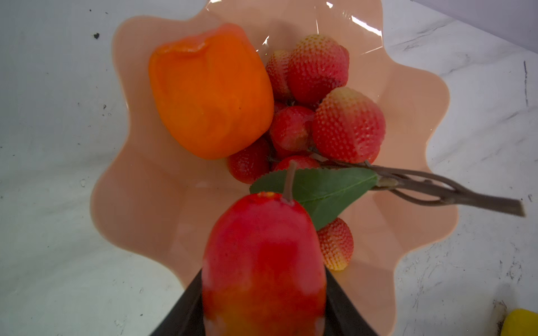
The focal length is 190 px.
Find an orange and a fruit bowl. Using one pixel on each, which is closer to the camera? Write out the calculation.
Orange: pixel (210, 82), depth ~ 9.4 cm
Fruit bowl: pixel (163, 194), depth ~ 12.5 cm
Depths: 9.4 < 12.5
Closer to the camera: orange
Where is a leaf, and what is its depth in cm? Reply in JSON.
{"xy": [326, 189], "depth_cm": 9.8}
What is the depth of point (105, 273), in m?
0.15
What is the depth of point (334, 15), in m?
0.15
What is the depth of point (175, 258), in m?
0.11
